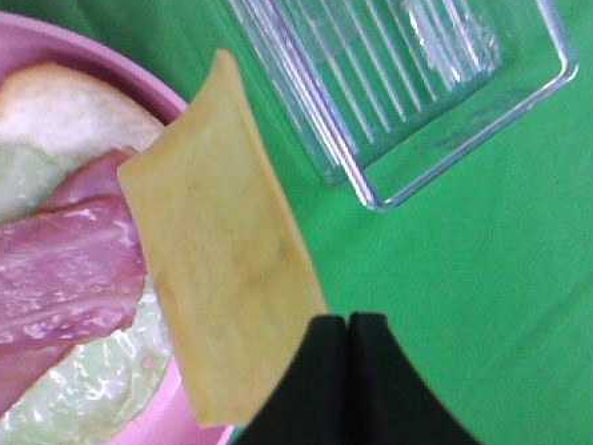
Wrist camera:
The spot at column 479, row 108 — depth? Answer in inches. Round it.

12 in

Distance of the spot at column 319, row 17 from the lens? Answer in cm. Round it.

28 cm

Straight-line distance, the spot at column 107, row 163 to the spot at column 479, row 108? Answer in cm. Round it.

18 cm

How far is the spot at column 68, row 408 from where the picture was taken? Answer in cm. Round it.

23 cm

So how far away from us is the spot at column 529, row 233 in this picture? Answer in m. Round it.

0.34 m

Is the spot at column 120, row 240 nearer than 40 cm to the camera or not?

yes

